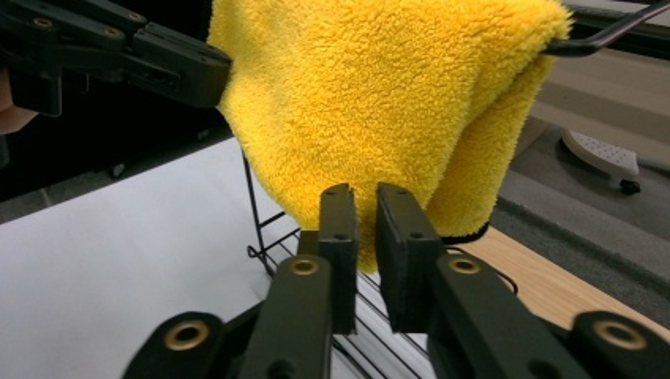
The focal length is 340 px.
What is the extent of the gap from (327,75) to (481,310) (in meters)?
0.096

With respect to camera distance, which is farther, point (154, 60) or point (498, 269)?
point (498, 269)

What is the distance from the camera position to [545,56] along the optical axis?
9.7 centimetres

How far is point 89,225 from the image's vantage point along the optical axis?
0.404m

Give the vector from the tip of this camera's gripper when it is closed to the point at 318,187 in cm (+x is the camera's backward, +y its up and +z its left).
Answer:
(-0.6, 0.7, 1.4)

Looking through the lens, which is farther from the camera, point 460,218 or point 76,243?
point 76,243

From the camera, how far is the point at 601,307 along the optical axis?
34.7 centimetres

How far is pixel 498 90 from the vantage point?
4.12 inches

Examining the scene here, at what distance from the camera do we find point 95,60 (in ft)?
0.459

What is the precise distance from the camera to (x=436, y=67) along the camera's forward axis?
4.20 inches

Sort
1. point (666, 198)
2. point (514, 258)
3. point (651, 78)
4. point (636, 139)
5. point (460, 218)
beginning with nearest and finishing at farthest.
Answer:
point (460, 218) < point (514, 258) < point (651, 78) < point (636, 139) < point (666, 198)

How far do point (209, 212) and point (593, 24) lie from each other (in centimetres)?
87.8

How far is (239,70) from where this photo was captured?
0.539ft

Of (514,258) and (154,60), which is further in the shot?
(514,258)

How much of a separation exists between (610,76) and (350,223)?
1311mm

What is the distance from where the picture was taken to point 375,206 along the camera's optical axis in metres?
0.108

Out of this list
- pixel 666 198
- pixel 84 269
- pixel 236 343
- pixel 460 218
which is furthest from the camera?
pixel 666 198

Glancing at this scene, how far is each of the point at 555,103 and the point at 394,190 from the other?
134.1 centimetres

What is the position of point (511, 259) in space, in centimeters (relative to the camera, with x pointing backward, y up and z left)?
(-39.1, -8.1, -20.2)

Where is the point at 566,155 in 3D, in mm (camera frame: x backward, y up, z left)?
(-1604, 159, -1092)

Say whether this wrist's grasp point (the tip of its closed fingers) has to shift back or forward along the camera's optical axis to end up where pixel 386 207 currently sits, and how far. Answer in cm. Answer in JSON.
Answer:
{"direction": "back", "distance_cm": 2.3}

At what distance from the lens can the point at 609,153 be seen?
1.422 m

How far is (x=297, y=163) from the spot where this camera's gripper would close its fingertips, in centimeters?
2.9

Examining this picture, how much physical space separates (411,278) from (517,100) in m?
0.070

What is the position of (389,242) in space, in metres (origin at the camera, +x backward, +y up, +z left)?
(-0.084, -0.013, -0.013)

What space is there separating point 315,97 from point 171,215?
1.167ft

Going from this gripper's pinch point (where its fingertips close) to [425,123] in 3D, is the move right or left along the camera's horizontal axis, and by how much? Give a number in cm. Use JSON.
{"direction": "right", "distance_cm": 2.1}
